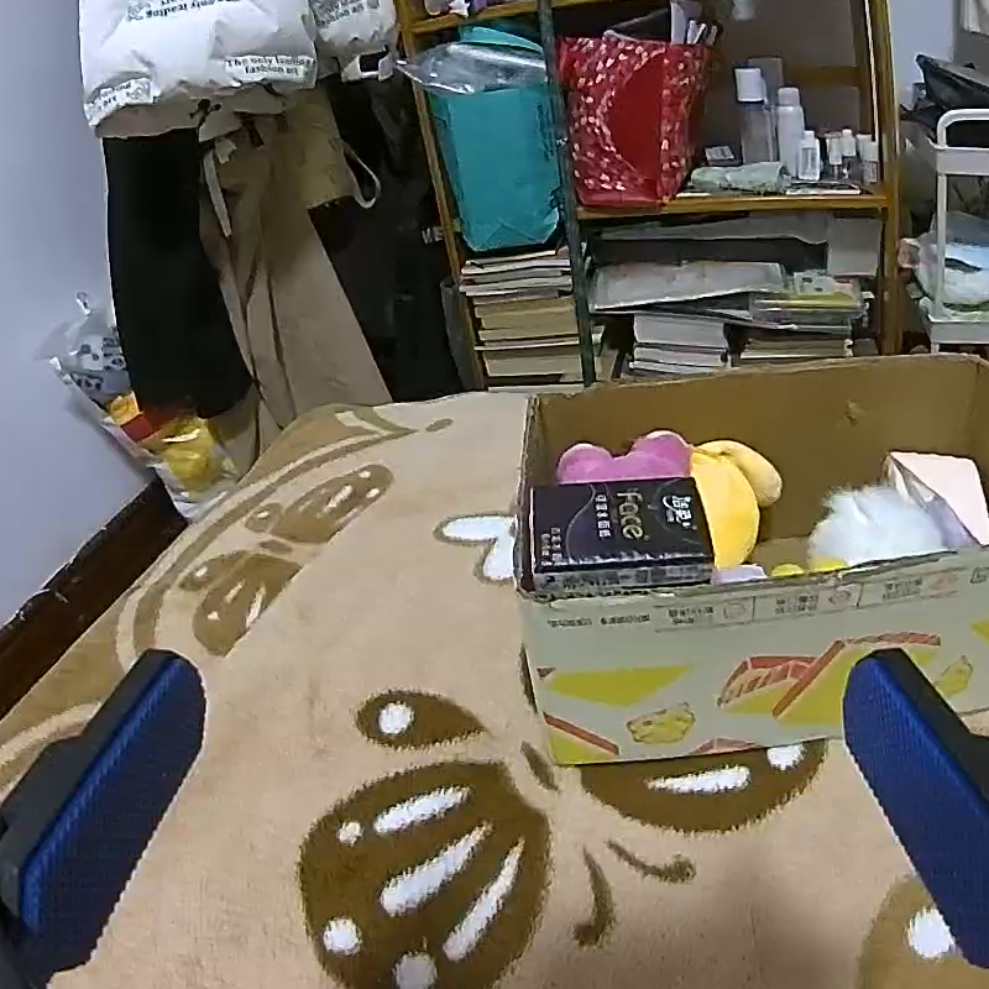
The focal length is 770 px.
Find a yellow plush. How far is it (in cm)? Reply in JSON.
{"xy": [743, 496], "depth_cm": 36.0}
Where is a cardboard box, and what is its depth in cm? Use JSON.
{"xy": [809, 638], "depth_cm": 26.5}
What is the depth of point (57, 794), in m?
0.066
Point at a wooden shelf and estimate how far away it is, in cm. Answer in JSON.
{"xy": [742, 207], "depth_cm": 103.4}
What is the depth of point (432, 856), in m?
0.286
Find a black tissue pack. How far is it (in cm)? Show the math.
Position in the image: (619, 539)
Endpoints: (518, 541), (707, 528)
Span in the image = √((707 − 518)² + (541 − 528)²) = 189 px
Physical span ≈ 6.8 cm
Distance from the camera = focal length × physical span ÷ span in the image = 770 × 6.8 ÷ 189 = 27.7 cm
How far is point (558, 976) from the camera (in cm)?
23.5
